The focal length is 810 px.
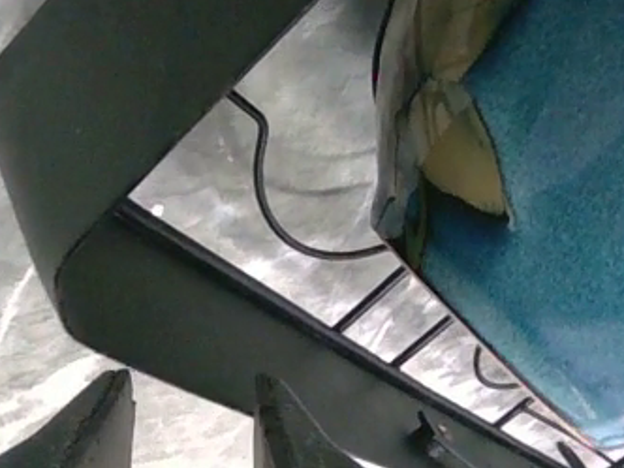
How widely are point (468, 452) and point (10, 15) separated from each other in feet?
0.597

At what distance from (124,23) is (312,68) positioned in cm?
8.5

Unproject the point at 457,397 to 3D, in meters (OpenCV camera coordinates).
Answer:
(0.060, 0.069, 0.345)

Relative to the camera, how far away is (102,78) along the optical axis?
0.370 ft

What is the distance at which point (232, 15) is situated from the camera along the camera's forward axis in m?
0.102

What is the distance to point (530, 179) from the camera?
0.113 meters

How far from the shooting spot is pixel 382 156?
144 millimetres

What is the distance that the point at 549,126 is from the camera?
4.31 inches

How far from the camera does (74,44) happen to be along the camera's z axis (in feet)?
0.394

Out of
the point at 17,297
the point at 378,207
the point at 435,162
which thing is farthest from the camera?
the point at 17,297

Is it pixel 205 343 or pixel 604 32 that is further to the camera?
pixel 205 343

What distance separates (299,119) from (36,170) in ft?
0.319

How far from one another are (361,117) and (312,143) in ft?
0.046

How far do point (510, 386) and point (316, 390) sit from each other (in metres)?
0.190

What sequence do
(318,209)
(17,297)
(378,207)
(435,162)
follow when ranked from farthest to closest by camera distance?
(318,209), (17,297), (378,207), (435,162)

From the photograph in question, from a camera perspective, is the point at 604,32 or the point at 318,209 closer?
the point at 604,32

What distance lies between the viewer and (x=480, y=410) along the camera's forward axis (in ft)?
1.185

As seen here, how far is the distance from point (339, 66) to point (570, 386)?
0.102 metres

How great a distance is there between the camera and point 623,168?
10.6 centimetres

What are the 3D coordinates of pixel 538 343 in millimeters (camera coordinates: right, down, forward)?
(33, 16, 123)

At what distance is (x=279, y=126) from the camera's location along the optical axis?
202 mm

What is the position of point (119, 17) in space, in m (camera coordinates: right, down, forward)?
(-0.028, -0.031, 0.115)
